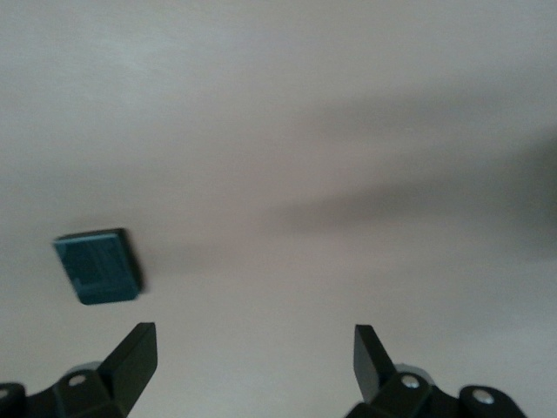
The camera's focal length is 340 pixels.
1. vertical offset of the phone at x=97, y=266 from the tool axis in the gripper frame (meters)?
Down by 0.023 meters
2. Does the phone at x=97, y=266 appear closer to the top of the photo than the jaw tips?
Yes
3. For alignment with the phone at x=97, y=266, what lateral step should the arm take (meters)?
Left by 0.186 meters
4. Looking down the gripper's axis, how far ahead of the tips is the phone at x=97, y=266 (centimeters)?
19.8 centimeters
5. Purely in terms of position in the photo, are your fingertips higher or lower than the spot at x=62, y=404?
Higher
